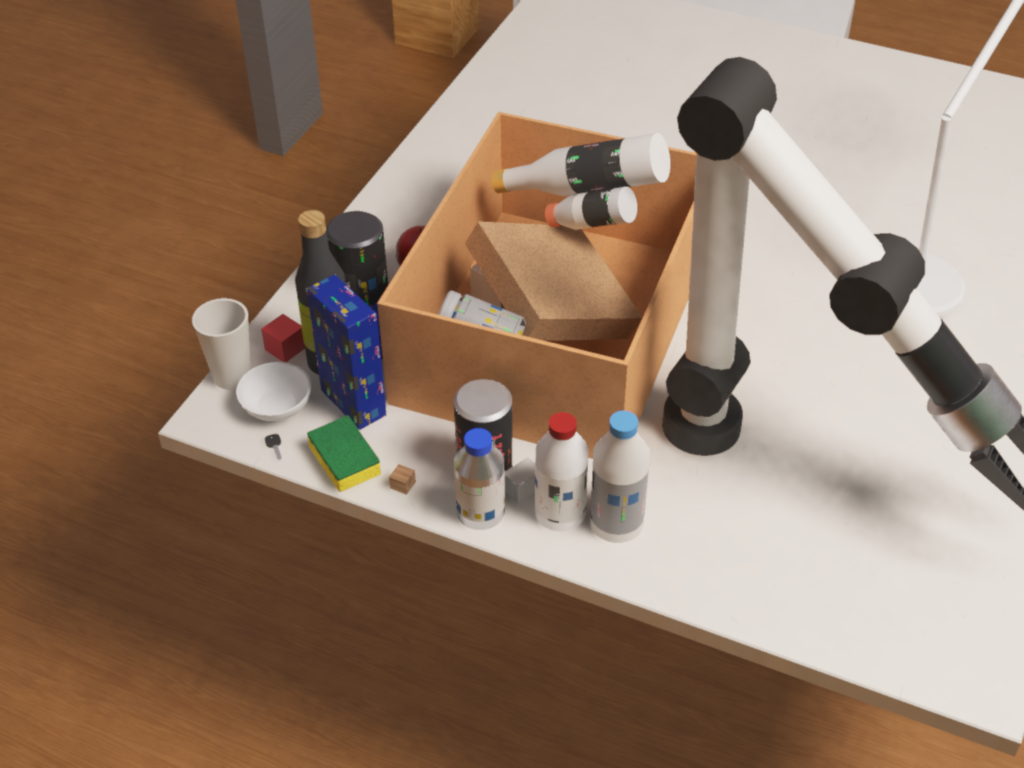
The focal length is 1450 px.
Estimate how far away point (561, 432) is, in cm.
155.0
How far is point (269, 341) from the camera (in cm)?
183.4
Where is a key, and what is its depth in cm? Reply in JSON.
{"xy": [274, 444], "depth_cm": 173.9}
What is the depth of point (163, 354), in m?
2.71
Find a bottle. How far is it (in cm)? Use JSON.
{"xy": [561, 475], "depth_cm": 157.8}
